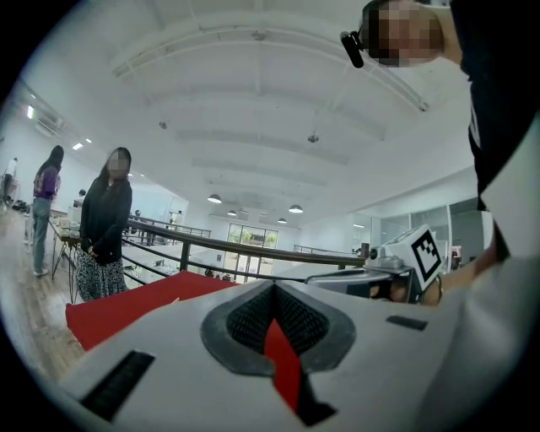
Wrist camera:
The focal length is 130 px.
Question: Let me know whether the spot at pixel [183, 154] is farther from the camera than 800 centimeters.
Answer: No.

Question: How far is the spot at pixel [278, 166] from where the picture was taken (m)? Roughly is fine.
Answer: 4.28 meters.

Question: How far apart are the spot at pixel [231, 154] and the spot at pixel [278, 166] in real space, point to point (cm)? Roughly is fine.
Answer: 165 centimeters.

